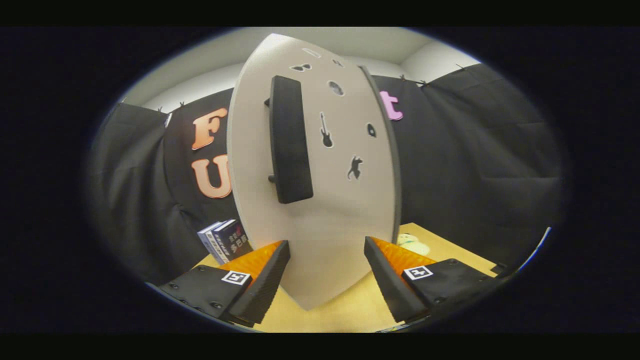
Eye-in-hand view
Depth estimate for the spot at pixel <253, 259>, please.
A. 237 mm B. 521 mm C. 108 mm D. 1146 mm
C.
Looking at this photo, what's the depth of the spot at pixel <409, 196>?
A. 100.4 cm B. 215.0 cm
A.
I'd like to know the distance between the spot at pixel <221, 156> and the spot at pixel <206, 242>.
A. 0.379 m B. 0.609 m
B.
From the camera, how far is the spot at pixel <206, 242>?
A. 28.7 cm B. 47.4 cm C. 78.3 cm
B.
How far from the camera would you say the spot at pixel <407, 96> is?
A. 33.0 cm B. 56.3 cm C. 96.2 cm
C.
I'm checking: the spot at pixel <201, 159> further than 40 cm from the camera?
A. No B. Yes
B.
